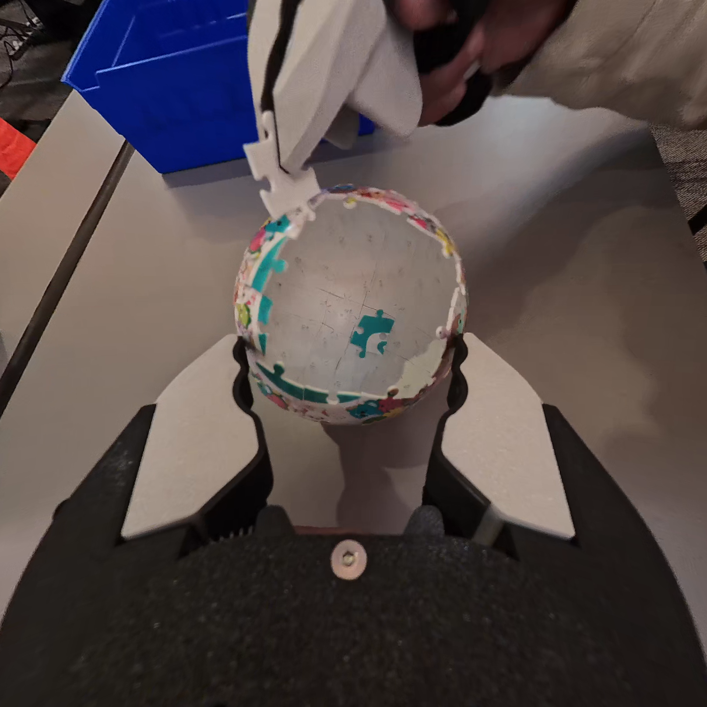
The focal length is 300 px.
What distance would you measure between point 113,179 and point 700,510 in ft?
2.047

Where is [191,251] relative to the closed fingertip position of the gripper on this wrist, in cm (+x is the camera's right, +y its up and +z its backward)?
(-16.7, 9.6, -16.5)

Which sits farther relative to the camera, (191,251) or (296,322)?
(191,251)

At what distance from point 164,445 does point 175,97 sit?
1.183 feet

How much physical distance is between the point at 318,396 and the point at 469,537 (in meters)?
0.073

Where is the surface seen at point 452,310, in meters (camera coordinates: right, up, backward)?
(0.041, 0.018, -0.124)

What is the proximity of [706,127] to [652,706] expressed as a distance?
1.006ft

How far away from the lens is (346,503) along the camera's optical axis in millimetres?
200

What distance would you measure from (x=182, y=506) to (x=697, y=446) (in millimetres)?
275

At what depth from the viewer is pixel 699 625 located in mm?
154

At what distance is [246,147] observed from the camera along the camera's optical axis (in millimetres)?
104

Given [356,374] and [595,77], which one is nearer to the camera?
[356,374]

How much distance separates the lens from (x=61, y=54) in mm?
2114

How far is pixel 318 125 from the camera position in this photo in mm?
104

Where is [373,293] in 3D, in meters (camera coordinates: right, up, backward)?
(0.008, 0.024, -0.119)

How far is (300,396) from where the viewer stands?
125 mm

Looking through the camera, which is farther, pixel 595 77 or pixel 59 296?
pixel 59 296

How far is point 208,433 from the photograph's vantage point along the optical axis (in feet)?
0.250

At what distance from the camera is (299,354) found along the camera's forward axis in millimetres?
119

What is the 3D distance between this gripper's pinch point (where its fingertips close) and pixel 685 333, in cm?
24.1

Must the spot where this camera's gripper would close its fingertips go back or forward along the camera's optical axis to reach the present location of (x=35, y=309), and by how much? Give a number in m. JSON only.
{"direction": "forward", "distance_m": 0.168}

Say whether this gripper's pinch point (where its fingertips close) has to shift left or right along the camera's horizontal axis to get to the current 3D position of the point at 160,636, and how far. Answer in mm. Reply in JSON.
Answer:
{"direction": "left", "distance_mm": 26}

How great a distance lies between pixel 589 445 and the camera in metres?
0.191

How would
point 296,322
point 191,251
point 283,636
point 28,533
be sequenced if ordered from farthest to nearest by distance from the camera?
1. point 191,251
2. point 28,533
3. point 296,322
4. point 283,636

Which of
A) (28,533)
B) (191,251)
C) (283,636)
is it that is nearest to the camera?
(283,636)

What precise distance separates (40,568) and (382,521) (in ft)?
0.573

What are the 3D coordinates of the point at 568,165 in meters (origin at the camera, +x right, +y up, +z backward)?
(0.199, 0.174, -0.275)
